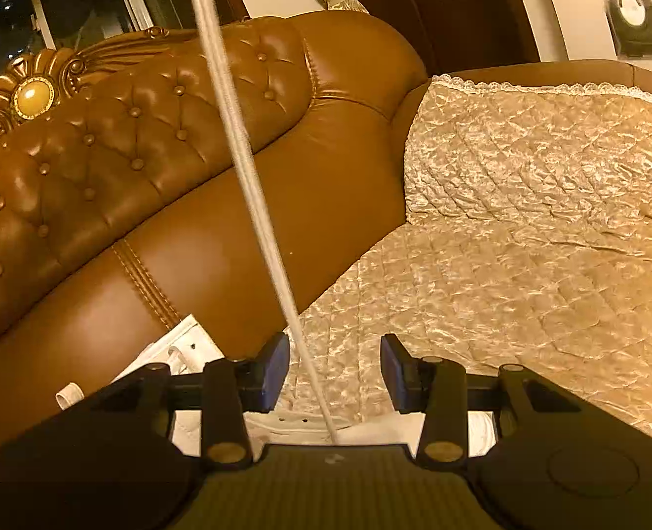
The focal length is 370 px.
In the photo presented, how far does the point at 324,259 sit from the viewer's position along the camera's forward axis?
0.61m

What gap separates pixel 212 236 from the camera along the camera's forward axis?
0.55 meters

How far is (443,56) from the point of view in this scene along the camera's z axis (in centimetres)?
170.8

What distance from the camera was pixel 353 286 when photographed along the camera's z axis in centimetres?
57.4

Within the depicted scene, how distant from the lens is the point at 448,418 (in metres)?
0.07

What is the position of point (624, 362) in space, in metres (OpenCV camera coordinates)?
(0.288, 0.093, 0.261)

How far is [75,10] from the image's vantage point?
4.188 ft

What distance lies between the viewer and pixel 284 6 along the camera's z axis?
1.34m

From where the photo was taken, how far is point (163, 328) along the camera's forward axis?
48.2cm

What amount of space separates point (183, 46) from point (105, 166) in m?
0.33

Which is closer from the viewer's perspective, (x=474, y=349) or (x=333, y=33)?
(x=474, y=349)

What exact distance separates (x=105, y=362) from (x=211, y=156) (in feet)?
1.21

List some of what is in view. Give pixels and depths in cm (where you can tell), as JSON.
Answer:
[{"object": "white shoe", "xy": [185, 351]}, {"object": "quilted gold seat cover", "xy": [531, 252], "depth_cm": 45.8}, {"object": "brown tufted leather sofa", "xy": [111, 163], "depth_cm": 50.7}, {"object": "taut white shoelace", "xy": [254, 192]}]

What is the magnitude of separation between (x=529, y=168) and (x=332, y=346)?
415 millimetres

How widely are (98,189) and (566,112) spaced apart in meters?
0.76

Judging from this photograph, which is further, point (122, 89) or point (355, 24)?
point (355, 24)

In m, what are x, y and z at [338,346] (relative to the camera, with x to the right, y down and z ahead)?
(0.016, 0.107, 0.474)

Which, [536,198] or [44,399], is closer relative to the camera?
[44,399]
